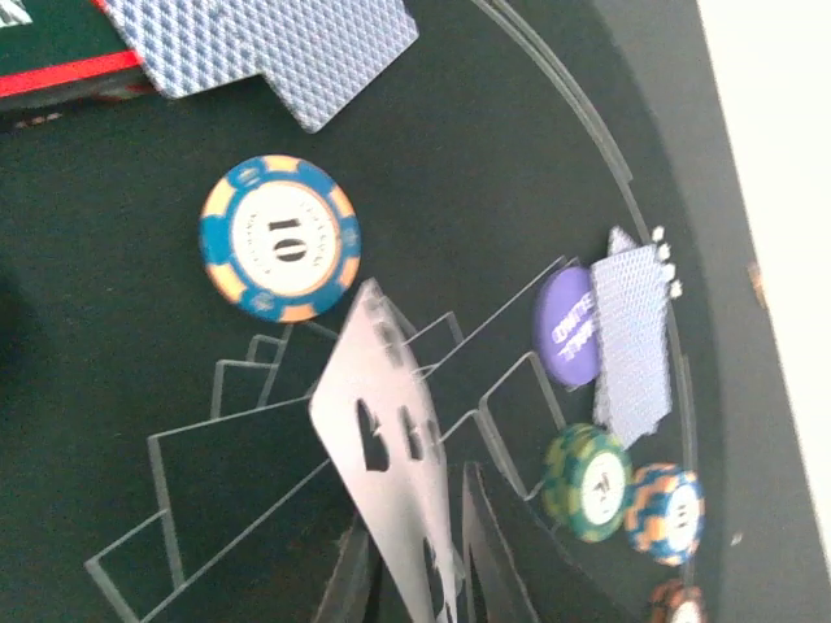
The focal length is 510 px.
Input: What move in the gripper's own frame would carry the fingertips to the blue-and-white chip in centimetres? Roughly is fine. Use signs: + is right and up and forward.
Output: (-4, 4, 5)
